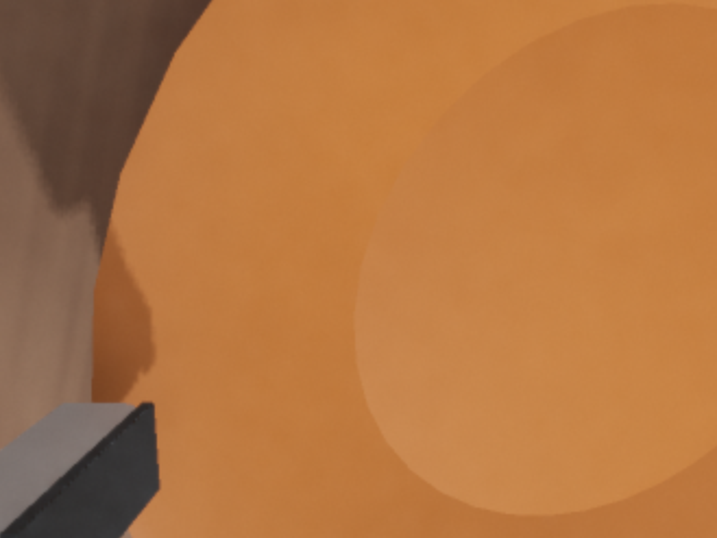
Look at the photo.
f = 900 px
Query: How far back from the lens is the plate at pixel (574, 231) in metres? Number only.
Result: 0.149
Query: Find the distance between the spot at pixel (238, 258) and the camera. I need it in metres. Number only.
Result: 0.125
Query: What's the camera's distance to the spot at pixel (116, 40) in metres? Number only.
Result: 0.122
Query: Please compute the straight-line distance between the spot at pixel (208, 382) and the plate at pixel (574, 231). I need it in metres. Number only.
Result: 0.064
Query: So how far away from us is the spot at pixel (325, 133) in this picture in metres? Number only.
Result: 0.123
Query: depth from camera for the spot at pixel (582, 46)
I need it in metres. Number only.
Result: 0.135
